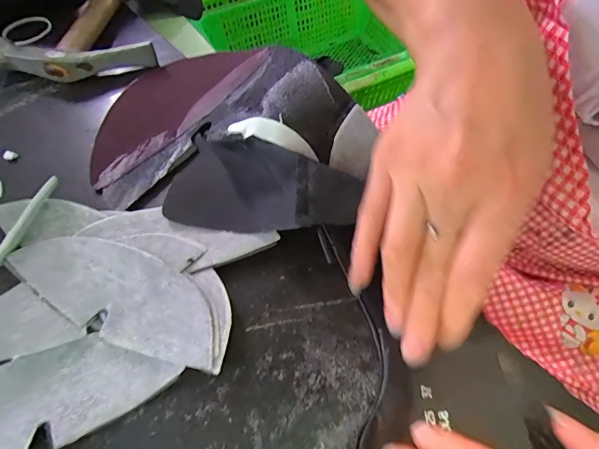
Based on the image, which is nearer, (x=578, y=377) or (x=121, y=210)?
(x=121, y=210)

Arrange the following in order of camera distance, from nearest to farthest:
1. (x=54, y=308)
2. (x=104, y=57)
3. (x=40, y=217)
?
(x=54, y=308) → (x=40, y=217) → (x=104, y=57)

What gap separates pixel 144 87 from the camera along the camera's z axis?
0.322 meters

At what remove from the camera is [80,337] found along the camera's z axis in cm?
20.6

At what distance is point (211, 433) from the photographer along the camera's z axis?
18.7 cm

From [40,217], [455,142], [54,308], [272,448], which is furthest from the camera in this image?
[40,217]

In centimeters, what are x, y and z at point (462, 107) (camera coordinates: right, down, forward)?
(7.3, -5.3, 16.3)

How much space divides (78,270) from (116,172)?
3.25 inches

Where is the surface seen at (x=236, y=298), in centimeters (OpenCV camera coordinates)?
(-3.8, 4.5, 22.2)

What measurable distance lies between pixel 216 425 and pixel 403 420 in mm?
96

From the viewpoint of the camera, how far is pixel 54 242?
0.762 feet

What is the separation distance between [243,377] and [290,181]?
0.114 metres

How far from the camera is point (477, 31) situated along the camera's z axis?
0.556 ft

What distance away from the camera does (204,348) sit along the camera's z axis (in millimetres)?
194

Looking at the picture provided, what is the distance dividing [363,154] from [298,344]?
0.405ft

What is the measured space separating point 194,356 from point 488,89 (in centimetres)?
19.5

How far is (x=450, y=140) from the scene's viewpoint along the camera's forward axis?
164 millimetres

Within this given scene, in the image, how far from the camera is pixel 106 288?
218 mm

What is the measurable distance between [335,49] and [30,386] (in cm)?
79.4

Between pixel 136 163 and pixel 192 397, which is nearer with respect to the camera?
pixel 192 397

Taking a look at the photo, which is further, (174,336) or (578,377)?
(578,377)

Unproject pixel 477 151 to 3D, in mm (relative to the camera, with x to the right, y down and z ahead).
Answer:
(78, -32, 159)

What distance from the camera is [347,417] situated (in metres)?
0.188
